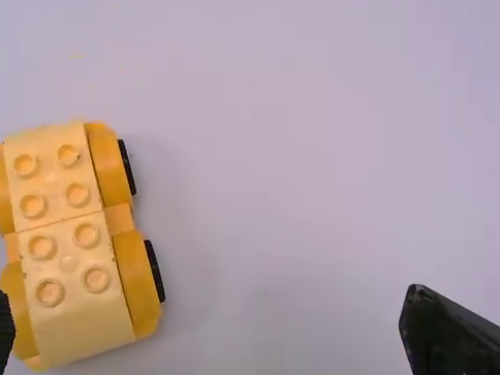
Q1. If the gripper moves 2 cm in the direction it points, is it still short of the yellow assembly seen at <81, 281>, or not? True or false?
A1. true

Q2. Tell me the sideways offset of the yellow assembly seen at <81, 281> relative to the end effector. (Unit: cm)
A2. From here, 4.3 cm left.

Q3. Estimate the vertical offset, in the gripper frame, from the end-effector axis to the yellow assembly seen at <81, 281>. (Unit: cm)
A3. The gripper should go 2.5 cm down.

